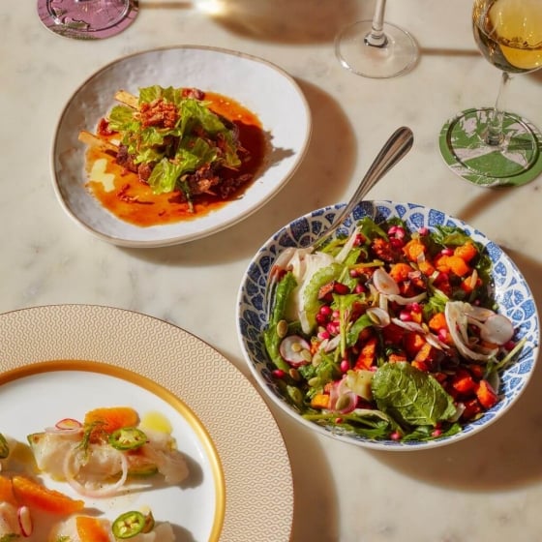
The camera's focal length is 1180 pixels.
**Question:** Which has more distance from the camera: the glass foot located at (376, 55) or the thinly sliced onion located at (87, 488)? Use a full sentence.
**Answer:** Of the thinly sliced onion located at (87, 488) and the glass foot located at (376, 55), the camera is farther from the glass foot.

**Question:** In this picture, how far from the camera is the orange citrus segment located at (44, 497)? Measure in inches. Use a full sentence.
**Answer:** The orange citrus segment located at (44, 497) has a depth from the camera of 35.3in.

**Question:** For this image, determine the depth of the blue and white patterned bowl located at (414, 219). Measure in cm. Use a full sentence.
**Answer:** Measured from the camera, the blue and white patterned bowl located at (414, 219) is 100.0cm away.

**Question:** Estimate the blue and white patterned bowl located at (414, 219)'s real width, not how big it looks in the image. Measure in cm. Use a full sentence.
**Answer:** The blue and white patterned bowl located at (414, 219) has a width of 24.6cm.

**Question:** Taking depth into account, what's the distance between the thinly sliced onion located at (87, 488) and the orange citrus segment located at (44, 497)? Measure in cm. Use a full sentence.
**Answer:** A string stretched from the thinly sliced onion located at (87, 488) to the orange citrus segment located at (44, 497) would measure 3.3cm.

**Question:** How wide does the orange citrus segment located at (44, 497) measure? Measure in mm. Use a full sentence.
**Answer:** The physical width of the orange citrus segment located at (44, 497) comes out to 16mm.

